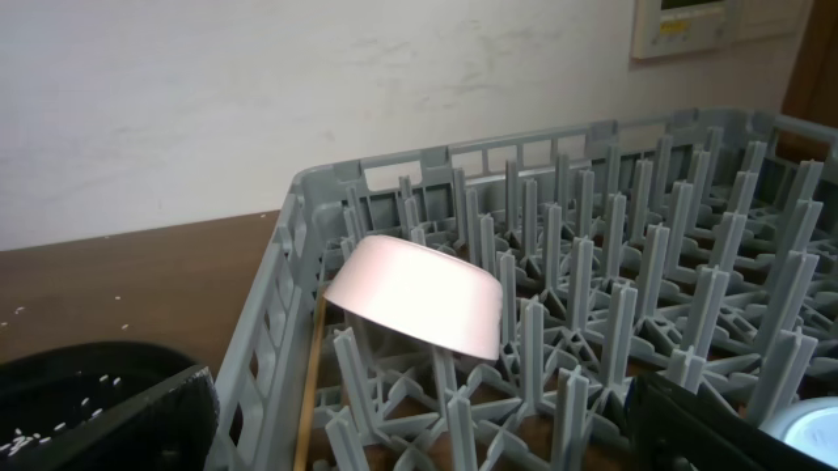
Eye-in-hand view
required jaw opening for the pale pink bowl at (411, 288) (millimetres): 50
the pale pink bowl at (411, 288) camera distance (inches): 9.3
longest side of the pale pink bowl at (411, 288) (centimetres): 9.9
